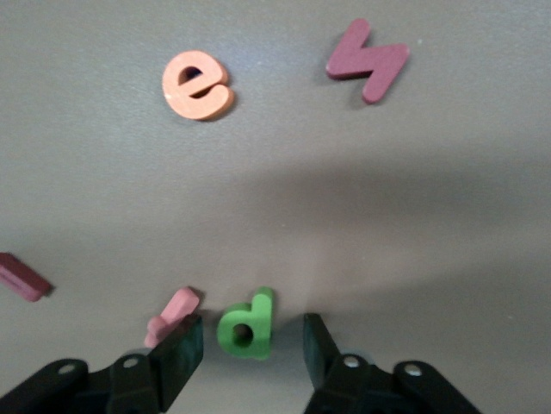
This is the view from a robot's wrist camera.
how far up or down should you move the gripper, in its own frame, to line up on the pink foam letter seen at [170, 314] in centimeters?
up 1.4
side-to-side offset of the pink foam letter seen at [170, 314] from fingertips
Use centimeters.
left 3.8
